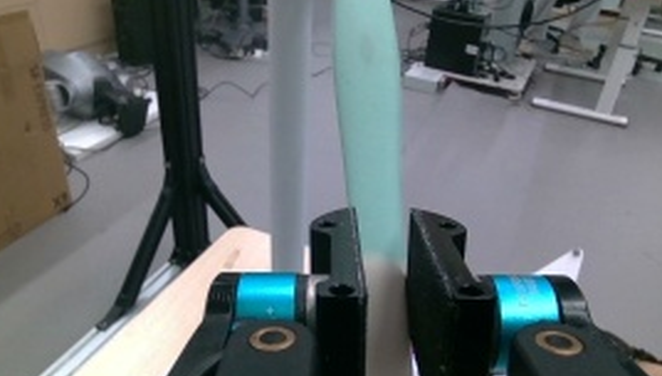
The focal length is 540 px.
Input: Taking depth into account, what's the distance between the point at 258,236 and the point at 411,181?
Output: 143.5 cm
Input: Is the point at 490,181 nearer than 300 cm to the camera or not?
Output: Yes
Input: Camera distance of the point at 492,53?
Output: 313.6 cm
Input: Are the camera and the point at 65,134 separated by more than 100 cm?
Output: Yes
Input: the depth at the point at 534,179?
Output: 224.2 cm
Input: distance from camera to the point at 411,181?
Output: 214.2 cm
